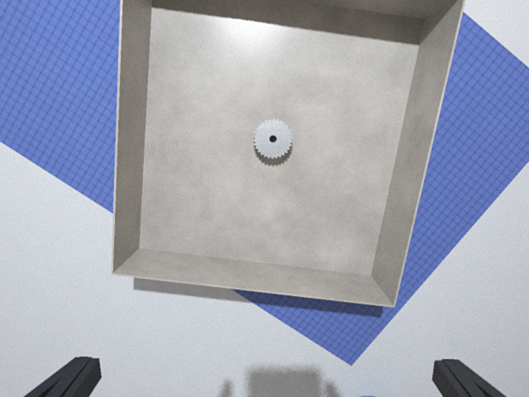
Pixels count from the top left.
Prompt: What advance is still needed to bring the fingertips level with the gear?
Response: Approximately 30.5 cm.

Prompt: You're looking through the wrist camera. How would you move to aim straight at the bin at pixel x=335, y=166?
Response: Roughly 8.4 cm right and 1.1 cm up.

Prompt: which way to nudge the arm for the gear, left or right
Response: That's right.

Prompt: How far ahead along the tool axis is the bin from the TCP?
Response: The bin is 32.6 cm ahead.

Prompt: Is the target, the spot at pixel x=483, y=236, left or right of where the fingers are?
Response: Should be right.

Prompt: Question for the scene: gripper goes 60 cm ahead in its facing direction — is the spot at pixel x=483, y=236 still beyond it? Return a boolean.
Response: False

